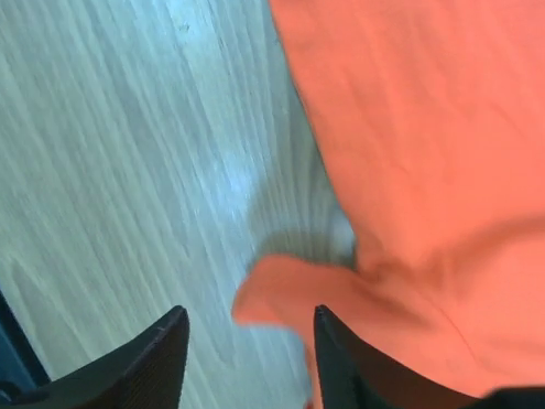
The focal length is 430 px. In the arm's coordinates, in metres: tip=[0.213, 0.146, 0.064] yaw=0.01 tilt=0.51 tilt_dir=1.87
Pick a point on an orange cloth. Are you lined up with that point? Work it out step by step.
Orange cloth: pixel (459, 107)
Spot straight below the gripper: (271, 255)
Gap right in the picture ≈ 0.074 m
Gap up in the picture ≈ 0.065 m
Picture right, in the arm's axes = (cos(yaw), sin(yaw)) = (cos(0.01), sin(0.01)) = (1.000, 0.010)
Picture up, in the arm's axes = (-sin(yaw), cos(yaw)) = (-0.010, 1.000)
Move = gap right × picture right + gap up × picture up = 0.074 × (1.000, 0.010) + 0.065 × (-0.010, 1.000) = (0.073, 0.066) m
Goal = tip + move = (0.213, 0.146) + (0.073, 0.066) = (0.286, 0.212) m
Distance to move = √(0.073² + 0.066²) = 0.098 m
Lined up (within 0.02 m)? 0.098 ≥ 0.02, so no
